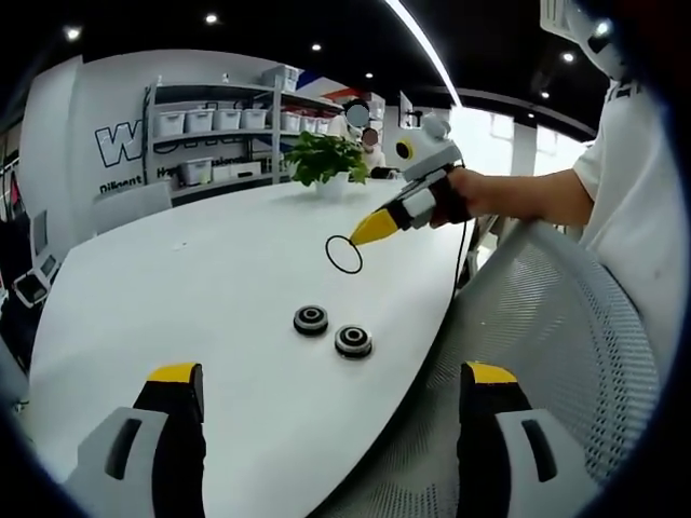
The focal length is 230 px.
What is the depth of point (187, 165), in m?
1.762
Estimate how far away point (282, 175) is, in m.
2.593
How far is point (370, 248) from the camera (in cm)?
51.9
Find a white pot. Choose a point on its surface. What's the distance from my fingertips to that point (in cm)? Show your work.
Where the fingertips would meet: pixel (348, 370), depth ≈ 11.6 cm
White pot: pixel (329, 189), depth ≈ 93.3 cm
Ahead = object depth - fingertip depth = 93.3 - 11.6 = 81.7 cm
Right of the fingertips ≈ -5.4 cm
Down from the fingertips ≈ -37.2 cm
Straight-line distance = √(ahead² + right² + down²) = √(81.7² + (-5.4)² + (-37.2)²) = 89.9 cm
